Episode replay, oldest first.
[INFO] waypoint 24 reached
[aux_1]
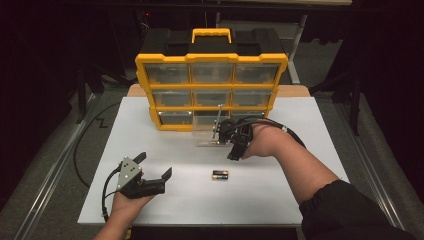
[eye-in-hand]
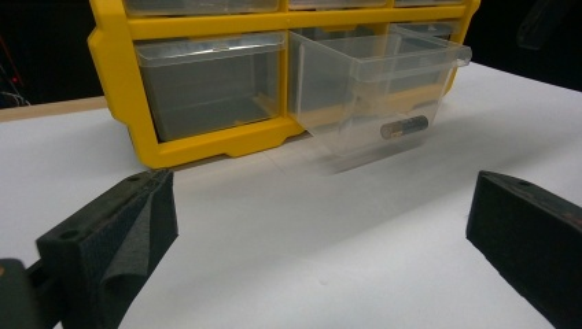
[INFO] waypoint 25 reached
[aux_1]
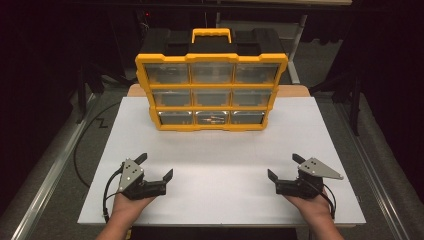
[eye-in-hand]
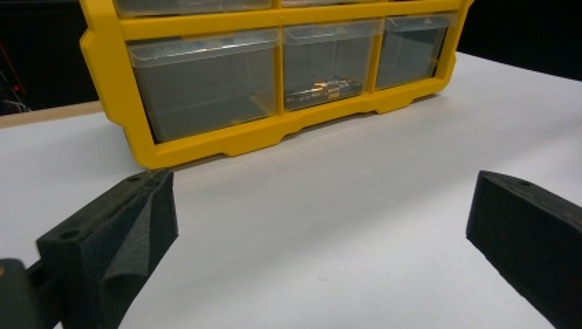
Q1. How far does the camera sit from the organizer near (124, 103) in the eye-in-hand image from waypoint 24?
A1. 21.1cm

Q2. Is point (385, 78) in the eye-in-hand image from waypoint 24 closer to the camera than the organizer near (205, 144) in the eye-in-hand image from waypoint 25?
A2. Yes

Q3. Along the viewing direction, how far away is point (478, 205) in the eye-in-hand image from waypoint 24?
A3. 8.4cm

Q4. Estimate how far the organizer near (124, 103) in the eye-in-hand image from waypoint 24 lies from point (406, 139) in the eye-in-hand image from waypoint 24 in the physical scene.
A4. 27.4cm

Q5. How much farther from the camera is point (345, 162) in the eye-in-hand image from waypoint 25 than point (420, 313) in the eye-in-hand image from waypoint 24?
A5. 11.5cm

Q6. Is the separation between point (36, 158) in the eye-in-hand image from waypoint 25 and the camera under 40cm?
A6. Yes

